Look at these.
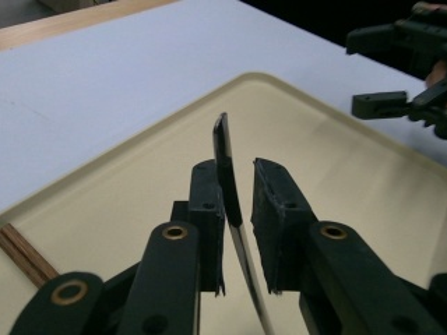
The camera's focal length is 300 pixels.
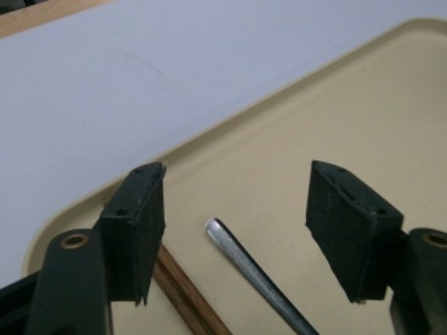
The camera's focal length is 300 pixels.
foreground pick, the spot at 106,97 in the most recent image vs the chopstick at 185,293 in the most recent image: the chopstick at 185,293 in the most recent image
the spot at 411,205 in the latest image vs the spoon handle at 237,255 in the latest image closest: the spoon handle at 237,255 in the latest image
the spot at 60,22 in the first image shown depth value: 44.8 cm
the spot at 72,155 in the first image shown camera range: 25.8 cm
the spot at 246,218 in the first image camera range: 24.7 cm
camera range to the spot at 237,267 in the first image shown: 21.7 cm
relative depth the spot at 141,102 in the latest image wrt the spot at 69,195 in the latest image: 5.1 cm
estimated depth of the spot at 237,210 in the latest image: 17.5 cm
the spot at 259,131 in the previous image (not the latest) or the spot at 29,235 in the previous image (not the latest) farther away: the spot at 259,131 in the previous image (not the latest)
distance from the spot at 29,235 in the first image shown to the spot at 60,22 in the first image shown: 38.2 cm
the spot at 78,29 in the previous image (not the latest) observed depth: 40.2 cm
